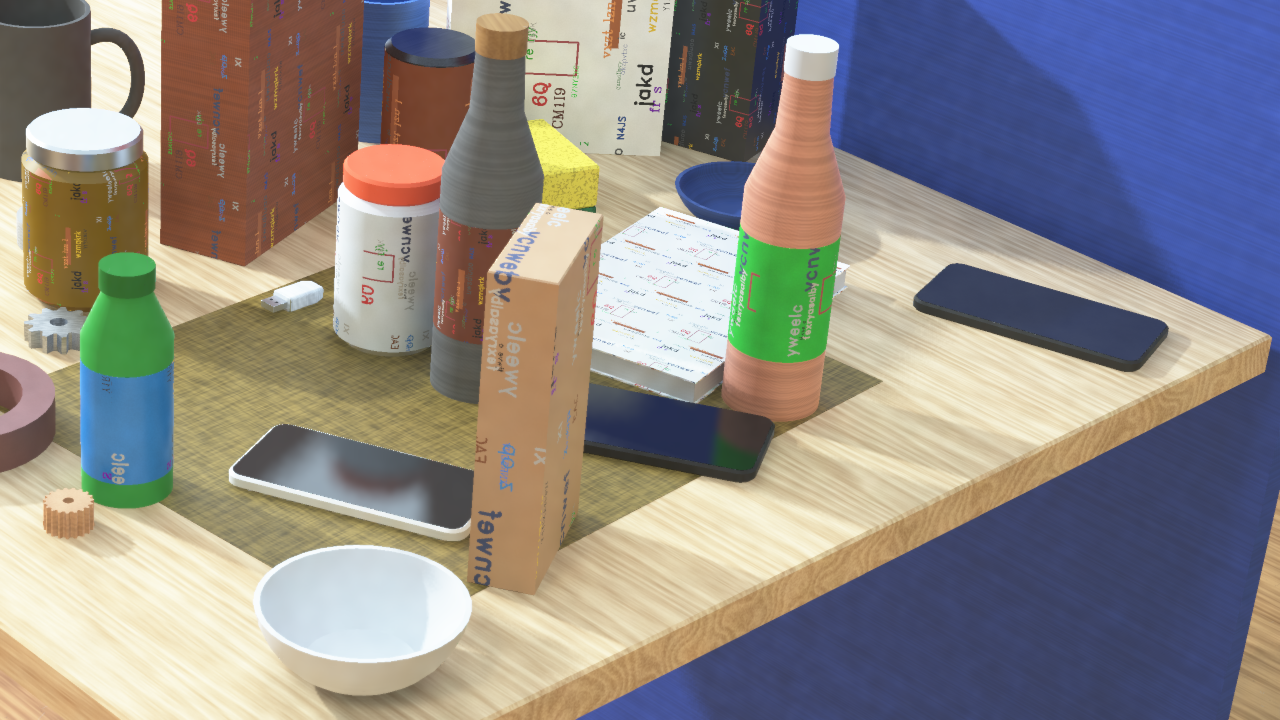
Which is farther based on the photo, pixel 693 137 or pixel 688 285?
pixel 693 137

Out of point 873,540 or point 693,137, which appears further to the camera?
point 693,137

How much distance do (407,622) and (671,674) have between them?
1002 mm

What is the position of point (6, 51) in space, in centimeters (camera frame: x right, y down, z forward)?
(-42.3, -20.6, 180.2)

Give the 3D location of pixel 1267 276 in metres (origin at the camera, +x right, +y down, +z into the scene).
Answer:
(0.421, -0.056, 1.810)

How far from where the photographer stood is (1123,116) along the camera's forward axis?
1857mm

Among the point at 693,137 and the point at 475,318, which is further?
the point at 693,137

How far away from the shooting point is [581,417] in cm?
146.9

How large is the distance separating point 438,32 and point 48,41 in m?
0.260

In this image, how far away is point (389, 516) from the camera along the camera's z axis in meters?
1.476

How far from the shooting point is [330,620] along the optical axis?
54.23 inches

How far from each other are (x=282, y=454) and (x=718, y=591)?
0.869ft

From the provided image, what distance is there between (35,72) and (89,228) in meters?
0.208

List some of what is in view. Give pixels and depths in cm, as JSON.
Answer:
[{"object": "plug", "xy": [294, 297], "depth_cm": 170.0}, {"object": "gear", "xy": [68, 513], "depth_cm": 143.4}]

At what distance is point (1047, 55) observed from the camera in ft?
6.197

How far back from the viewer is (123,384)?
143.9 cm

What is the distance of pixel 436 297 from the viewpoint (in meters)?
1.605

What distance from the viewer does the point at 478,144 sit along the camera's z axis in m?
1.551
